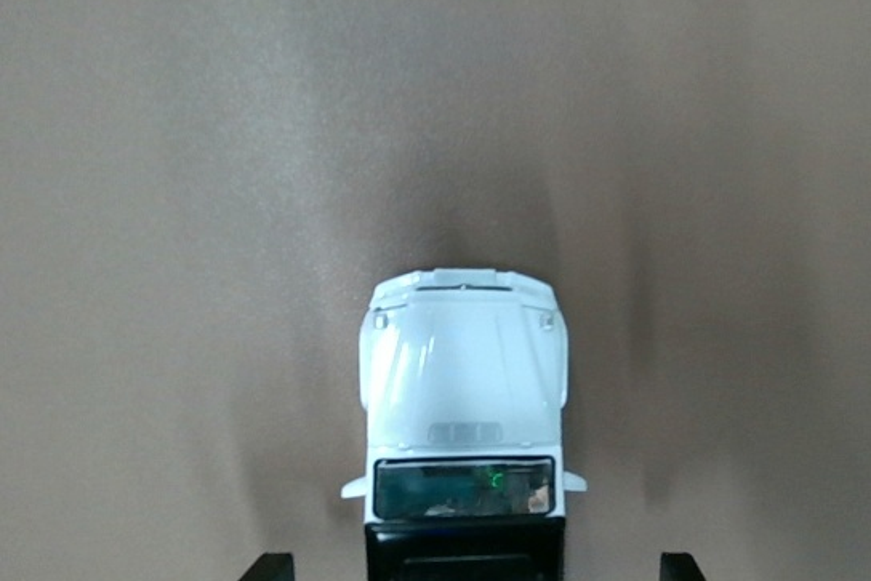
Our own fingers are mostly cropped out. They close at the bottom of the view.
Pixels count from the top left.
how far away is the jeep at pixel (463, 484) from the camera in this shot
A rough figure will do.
about 5 in
